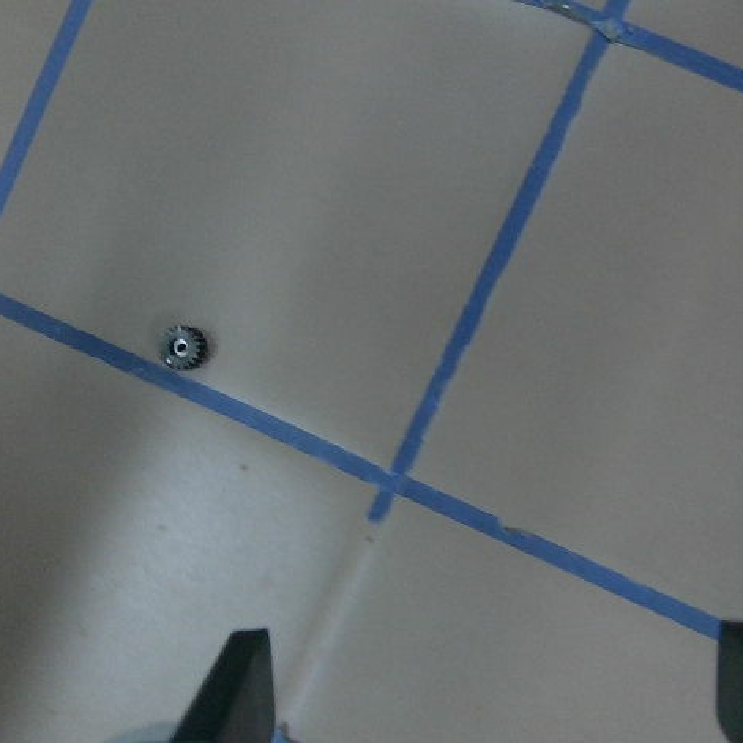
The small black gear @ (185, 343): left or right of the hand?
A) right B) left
B) left
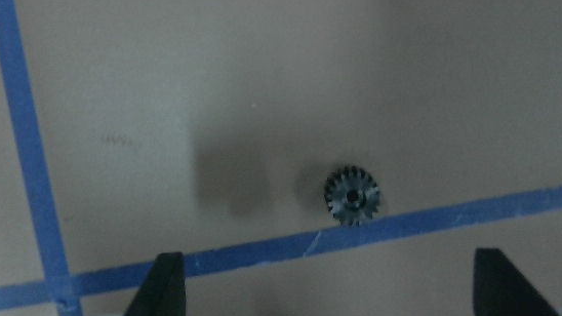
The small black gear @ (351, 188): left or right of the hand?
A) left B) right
B) right
